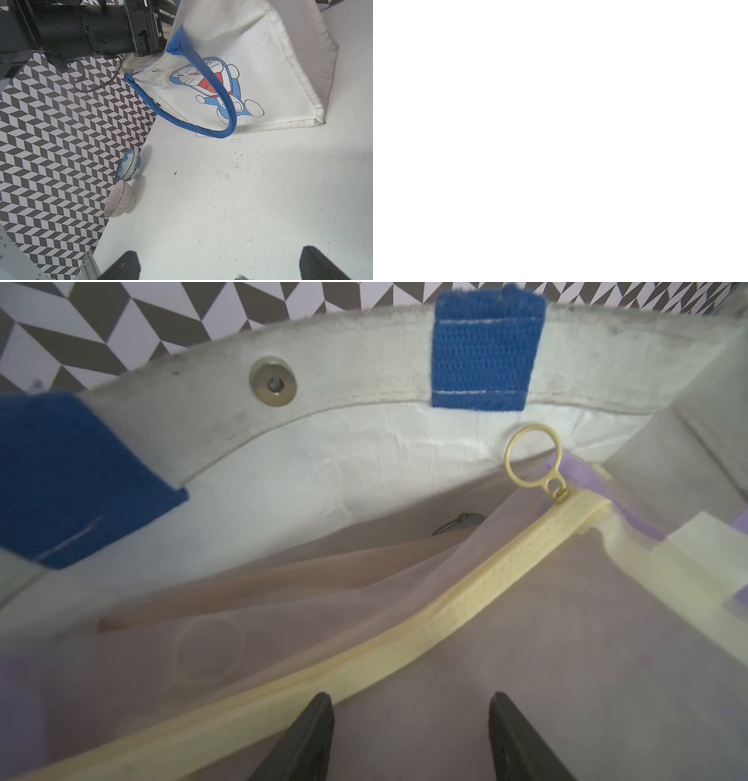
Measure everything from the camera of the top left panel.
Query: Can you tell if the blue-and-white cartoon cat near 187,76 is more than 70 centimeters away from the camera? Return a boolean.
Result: false
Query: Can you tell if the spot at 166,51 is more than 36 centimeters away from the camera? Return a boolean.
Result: false
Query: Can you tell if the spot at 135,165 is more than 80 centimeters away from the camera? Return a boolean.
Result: false
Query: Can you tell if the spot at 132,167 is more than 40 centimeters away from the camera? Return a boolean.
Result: true
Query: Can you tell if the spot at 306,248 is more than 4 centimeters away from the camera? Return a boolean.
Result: true
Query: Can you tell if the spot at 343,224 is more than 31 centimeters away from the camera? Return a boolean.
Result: false
